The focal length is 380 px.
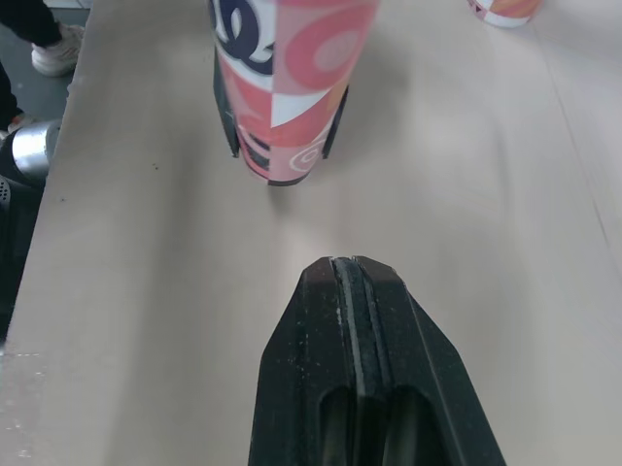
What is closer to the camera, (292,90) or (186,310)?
(292,90)

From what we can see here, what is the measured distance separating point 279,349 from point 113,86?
0.269 metres

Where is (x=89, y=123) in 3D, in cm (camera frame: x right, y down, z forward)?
(-14.9, -7.3, 25.0)

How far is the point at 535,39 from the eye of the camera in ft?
1.041

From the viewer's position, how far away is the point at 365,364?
0.060 m

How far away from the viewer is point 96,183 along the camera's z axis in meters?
0.233

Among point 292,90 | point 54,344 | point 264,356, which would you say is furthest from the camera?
point 54,344

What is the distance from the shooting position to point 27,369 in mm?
189

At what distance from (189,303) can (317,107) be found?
0.126 metres

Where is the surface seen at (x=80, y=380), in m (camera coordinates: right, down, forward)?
(-0.117, 0.074, 0.188)

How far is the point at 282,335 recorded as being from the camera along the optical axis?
0.220 feet

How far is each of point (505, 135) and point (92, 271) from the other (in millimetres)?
285

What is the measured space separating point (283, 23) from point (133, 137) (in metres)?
0.174

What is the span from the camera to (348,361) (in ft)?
0.198

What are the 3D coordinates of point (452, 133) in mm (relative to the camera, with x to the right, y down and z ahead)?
(99, -71, 269)

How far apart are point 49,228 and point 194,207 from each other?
0.277 ft

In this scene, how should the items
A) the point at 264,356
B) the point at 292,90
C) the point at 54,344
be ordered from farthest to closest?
the point at 54,344, the point at 292,90, the point at 264,356

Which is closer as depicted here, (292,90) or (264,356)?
(264,356)

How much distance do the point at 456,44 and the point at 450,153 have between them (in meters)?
0.111

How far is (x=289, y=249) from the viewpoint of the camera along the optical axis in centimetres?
22.5

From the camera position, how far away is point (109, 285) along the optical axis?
0.208 metres

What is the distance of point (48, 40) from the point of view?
110.9 cm

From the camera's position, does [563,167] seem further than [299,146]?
Yes
